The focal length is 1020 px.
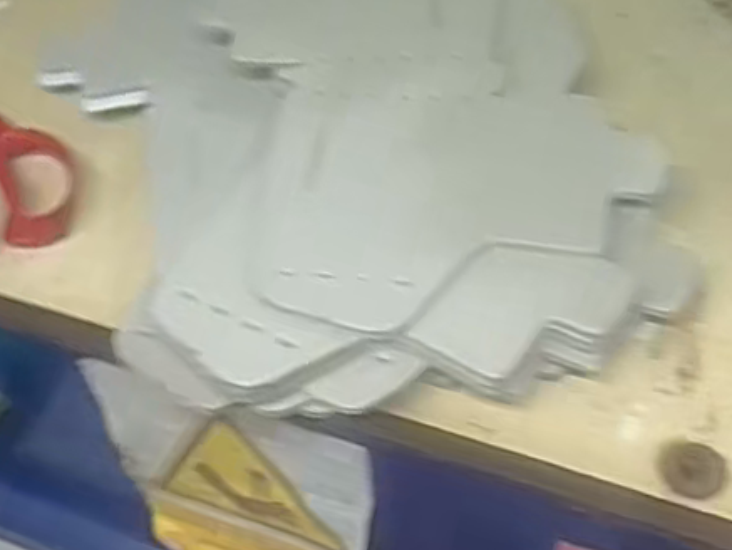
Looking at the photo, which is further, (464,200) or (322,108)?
(322,108)

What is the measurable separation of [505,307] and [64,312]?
0.192 meters

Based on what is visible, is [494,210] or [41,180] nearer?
[494,210]

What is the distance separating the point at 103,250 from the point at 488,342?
0.605 ft

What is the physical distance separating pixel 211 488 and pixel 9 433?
184 millimetres

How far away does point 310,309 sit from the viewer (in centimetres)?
37.8

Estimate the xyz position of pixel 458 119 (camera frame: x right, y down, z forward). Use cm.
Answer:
(4.0, -6.8, 44.9)

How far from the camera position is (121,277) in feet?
1.456

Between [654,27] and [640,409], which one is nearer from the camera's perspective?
[640,409]

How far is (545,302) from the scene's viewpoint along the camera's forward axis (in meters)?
0.379

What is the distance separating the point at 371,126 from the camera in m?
0.445

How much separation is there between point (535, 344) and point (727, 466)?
80mm

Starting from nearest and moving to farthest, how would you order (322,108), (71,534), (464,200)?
(464,200)
(322,108)
(71,534)

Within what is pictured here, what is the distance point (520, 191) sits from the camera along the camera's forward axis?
416 millimetres

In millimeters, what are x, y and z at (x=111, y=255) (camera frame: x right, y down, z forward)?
(-113, -8, 450)

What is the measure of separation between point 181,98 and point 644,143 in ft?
0.706

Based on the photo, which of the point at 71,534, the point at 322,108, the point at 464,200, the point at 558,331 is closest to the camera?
the point at 558,331

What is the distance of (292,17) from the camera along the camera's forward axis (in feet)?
1.654

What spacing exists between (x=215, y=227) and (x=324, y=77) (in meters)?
0.098

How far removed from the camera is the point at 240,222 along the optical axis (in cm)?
41.3

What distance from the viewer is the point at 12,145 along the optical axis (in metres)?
0.488

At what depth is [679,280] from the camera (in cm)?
40.6

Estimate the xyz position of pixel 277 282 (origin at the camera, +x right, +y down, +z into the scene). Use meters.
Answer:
(-0.034, 0.003, 0.387)
